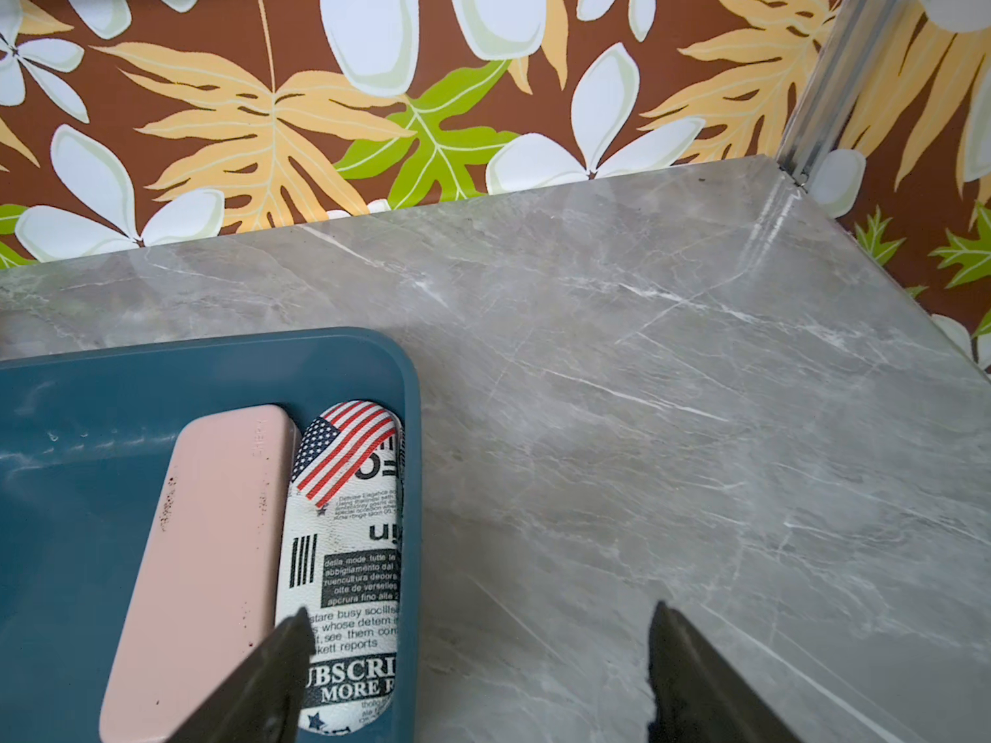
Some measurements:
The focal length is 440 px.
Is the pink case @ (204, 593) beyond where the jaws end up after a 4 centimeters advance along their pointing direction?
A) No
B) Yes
B
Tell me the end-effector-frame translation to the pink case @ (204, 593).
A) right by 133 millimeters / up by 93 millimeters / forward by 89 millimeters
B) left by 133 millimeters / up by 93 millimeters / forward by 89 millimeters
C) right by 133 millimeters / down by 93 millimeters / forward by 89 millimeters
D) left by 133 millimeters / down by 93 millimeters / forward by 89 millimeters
D
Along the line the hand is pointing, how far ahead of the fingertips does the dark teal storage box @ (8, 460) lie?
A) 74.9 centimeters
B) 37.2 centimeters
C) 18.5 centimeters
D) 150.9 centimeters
C
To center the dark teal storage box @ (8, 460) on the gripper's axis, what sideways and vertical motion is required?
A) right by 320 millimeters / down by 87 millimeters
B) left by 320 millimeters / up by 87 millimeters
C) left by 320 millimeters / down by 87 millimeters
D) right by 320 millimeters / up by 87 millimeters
C
